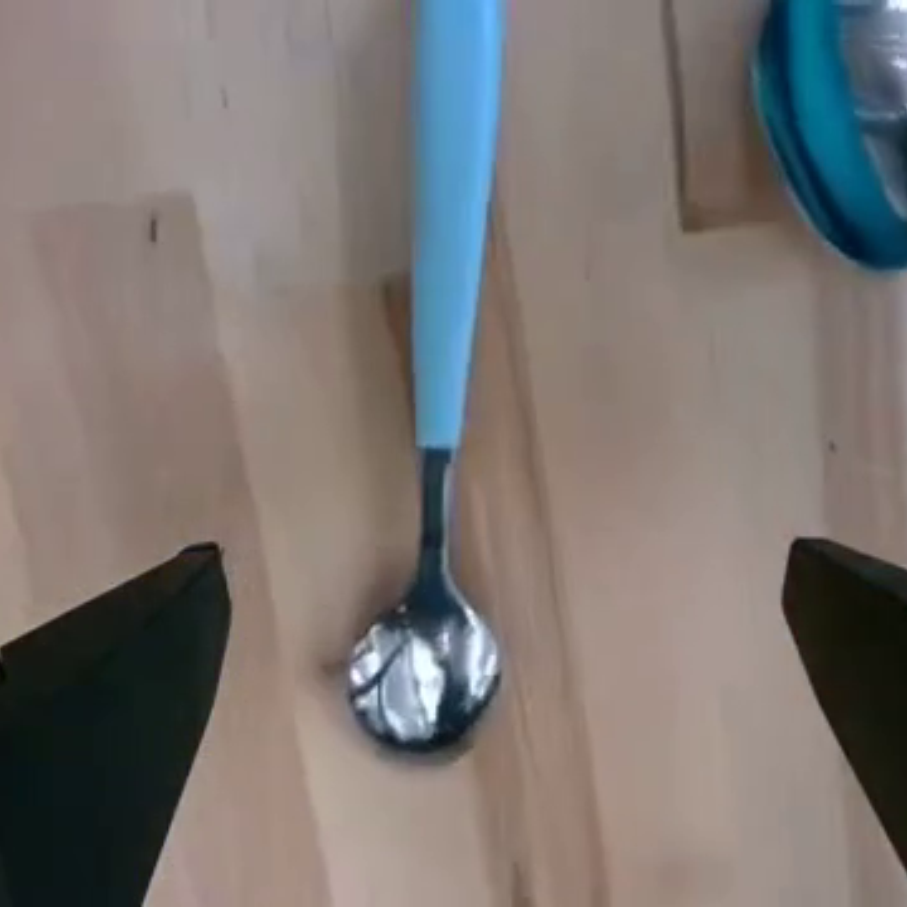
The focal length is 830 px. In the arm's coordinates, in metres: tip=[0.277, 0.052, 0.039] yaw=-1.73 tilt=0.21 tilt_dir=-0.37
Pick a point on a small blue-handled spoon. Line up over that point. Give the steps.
Small blue-handled spoon: pixel (437, 406)
Spot straight below the gripper: (494, 504)
Error right in the picture: about -0.011 m
Error up in the picture: about 0.019 m
Picture right, in the arm's axes = (cos(yaw), sin(yaw)) = (cos(-1.73), sin(-1.73)) = (-0.159, -0.987)
Picture up, in the arm's axes = (-sin(yaw), cos(yaw)) = (0.987, -0.159)
Move = error right * picture right + error up * picture up = -0.011 * (-0.159, -0.987) + 0.019 * (0.987, -0.159) = (0.021, 0.008) m
New position = tip + move = (0.277, 0.052) + (0.021, 0.008) = (0.298, 0.060) m
Distance to move = sqrt(0.021^2 + 0.008^2) = 0.022 m
Lined up already (within 0.02 m)? 0.022 >= 0.02, so no
